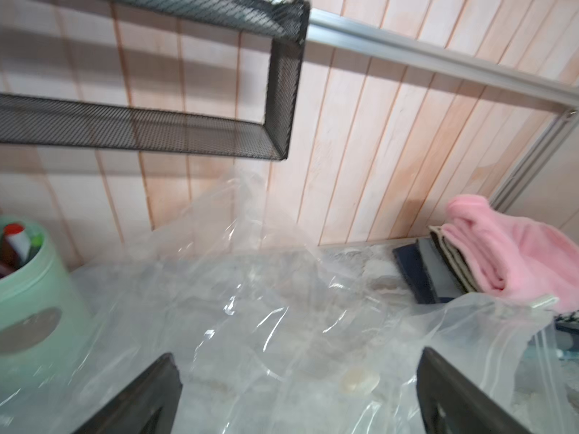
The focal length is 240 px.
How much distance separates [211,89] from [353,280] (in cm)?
39.6

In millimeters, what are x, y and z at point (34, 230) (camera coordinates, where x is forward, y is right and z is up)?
(273, -275, -14)

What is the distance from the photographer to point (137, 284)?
0.410 metres

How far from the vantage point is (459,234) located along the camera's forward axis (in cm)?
42.1

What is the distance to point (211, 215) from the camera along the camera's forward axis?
0.452 metres

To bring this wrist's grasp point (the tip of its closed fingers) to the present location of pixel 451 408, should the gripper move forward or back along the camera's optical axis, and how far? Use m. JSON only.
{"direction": "back", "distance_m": 0.023}

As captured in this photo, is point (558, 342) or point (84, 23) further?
point (558, 342)

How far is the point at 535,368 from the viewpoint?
399mm

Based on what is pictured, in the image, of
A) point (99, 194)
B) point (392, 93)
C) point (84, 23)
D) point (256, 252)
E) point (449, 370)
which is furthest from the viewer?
point (256, 252)

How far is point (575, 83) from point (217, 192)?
2.609 feet

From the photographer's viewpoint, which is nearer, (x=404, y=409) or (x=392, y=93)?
(x=404, y=409)

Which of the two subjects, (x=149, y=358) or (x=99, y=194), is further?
(x=99, y=194)

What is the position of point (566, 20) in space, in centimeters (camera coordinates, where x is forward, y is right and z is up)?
(42.8, 50.8, 33.8)

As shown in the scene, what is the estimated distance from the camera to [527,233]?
44.6cm

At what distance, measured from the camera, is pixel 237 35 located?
0.312 meters

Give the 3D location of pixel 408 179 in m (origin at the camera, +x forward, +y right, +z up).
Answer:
(0.545, 0.272, 0.079)

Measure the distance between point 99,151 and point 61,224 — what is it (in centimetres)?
13.4

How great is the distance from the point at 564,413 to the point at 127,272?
0.727 metres

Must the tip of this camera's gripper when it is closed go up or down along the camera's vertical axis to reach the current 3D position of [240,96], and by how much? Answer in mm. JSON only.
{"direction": "up", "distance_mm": 213}

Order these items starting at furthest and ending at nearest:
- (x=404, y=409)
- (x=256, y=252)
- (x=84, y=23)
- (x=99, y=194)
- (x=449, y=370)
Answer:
(x=256, y=252), (x=99, y=194), (x=404, y=409), (x=84, y=23), (x=449, y=370)

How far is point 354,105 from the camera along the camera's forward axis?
418mm

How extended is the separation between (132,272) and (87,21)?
329 millimetres

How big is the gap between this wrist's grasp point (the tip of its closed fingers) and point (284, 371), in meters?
0.290

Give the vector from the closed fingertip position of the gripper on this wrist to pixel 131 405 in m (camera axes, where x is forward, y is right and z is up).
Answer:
(-0.025, -0.049, 0.002)

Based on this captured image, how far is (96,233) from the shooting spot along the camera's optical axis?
0.408m

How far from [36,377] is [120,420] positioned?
35.6cm

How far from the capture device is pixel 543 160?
1.912ft
